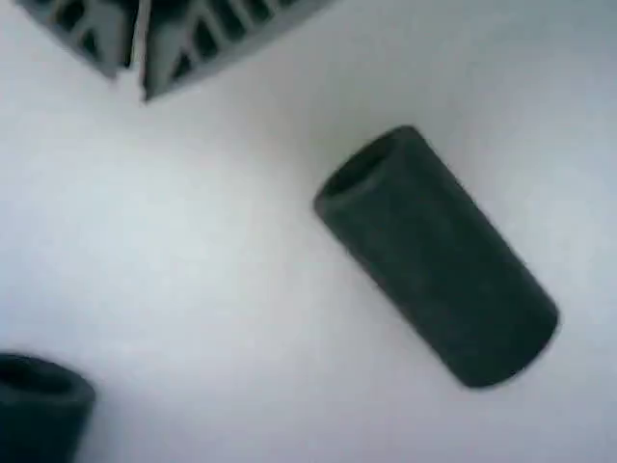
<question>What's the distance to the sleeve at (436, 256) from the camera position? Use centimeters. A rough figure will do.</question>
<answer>~6 cm</answer>
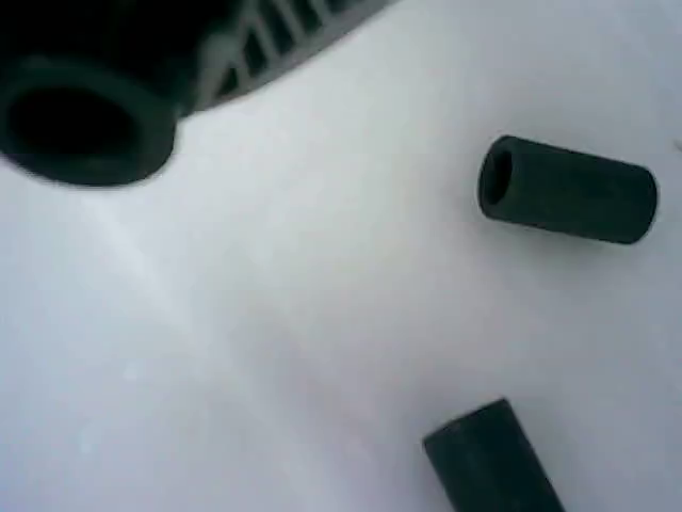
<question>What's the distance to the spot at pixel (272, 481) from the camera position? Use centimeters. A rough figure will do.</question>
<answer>~9 cm</answer>
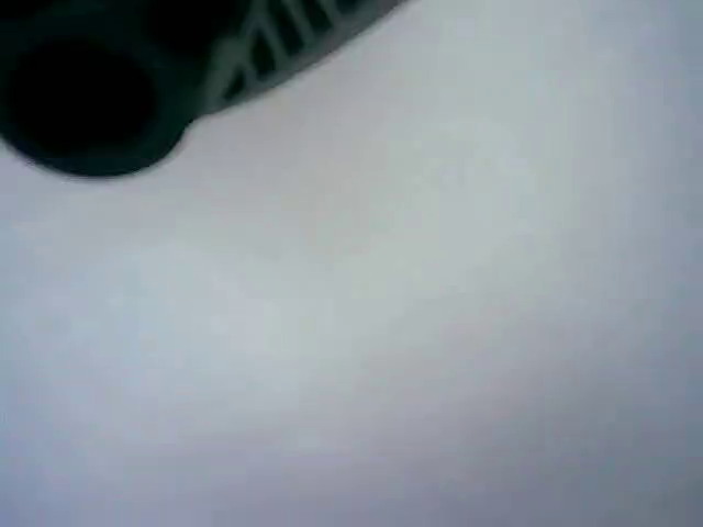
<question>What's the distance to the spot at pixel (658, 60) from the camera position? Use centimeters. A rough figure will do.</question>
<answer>~10 cm</answer>
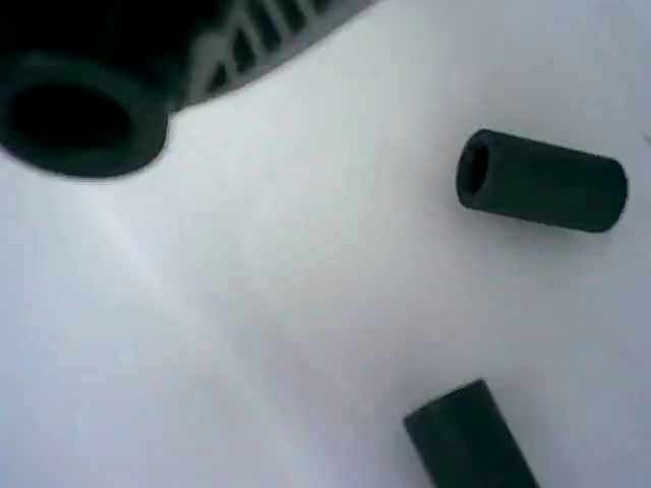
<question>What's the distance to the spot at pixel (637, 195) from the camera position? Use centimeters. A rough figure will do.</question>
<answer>~14 cm</answer>
